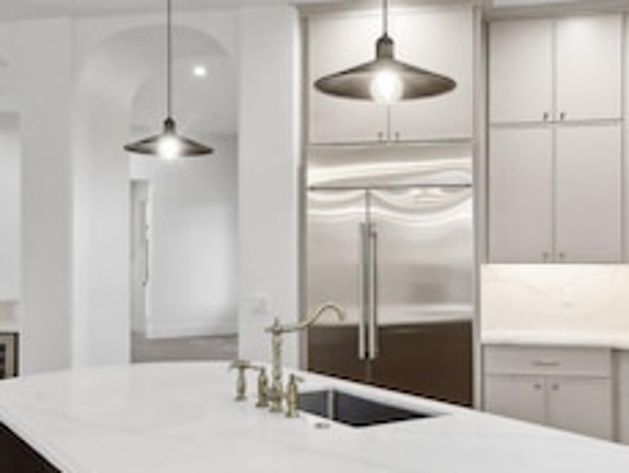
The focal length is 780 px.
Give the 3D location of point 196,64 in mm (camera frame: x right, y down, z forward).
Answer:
(-1004, -1473, 6849)

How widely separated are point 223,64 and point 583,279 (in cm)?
375

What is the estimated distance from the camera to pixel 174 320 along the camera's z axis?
11032mm

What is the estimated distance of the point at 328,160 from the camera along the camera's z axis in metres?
4.79

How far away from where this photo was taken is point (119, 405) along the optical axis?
2.57m

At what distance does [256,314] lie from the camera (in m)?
4.85

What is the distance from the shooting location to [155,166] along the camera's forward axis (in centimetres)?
1062

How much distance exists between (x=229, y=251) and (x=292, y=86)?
6715 mm

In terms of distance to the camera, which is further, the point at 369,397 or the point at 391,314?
the point at 391,314

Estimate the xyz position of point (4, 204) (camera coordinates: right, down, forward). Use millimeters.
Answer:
(-3251, -320, 8395)

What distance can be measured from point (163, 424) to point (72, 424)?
0.86ft

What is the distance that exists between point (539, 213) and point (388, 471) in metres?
3.35

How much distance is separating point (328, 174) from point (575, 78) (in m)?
1.64

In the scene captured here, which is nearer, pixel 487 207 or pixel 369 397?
pixel 369 397

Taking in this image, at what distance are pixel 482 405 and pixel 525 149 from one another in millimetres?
1605

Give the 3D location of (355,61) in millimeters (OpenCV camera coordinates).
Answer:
(260, -1047, 4751)

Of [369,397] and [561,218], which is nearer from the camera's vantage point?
[369,397]

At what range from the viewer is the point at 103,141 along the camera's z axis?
5602 mm

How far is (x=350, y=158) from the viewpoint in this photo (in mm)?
4760

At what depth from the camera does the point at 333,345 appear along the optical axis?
470 centimetres

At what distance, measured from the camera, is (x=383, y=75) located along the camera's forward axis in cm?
221
